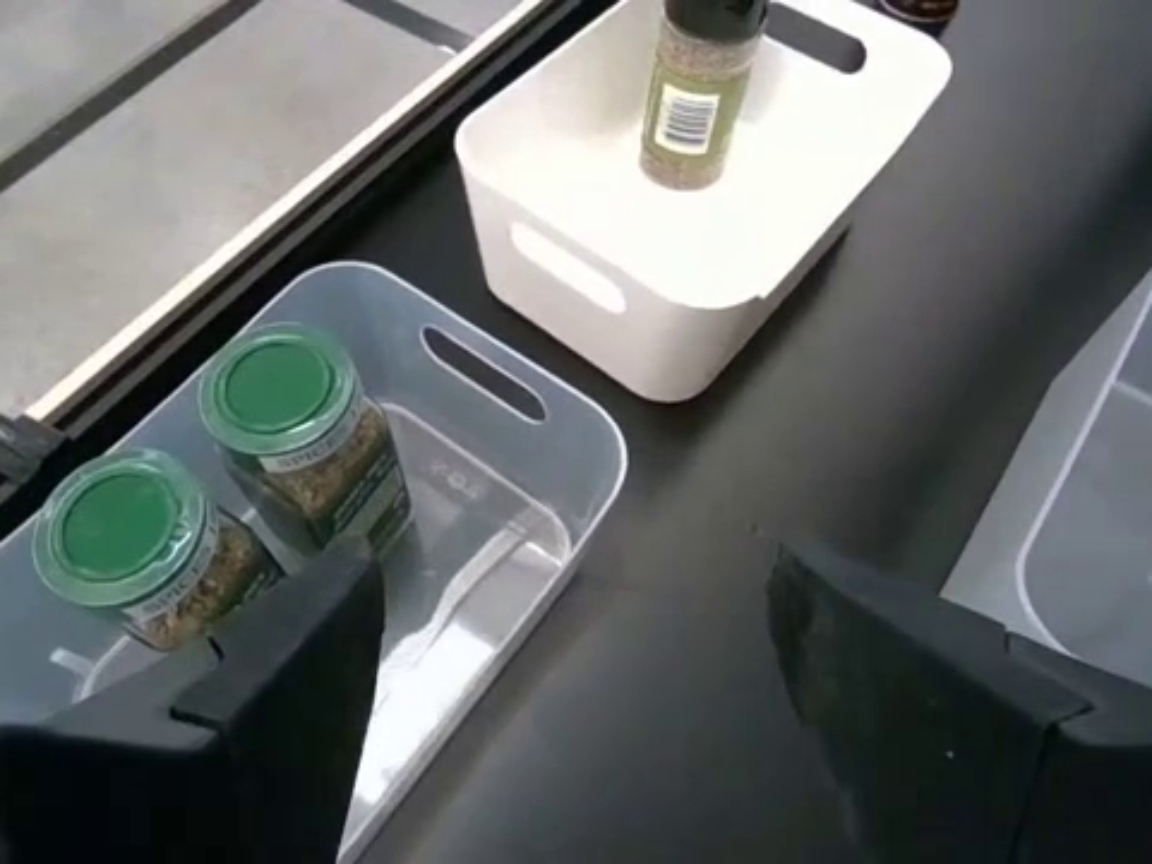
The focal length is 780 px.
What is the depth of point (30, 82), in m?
1.751
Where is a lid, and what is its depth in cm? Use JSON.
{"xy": [123, 514], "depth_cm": 20.5}
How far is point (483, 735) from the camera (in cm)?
29.0
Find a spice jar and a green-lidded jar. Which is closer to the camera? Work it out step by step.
Spice jar: at (721, 46), depth: about 33.4 cm
Green-lidded jar: at (150, 560), depth: about 19.9 cm
Comparison: 19.9 < 33.4
Closer to the camera: green-lidded jar
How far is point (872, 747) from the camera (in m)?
0.081
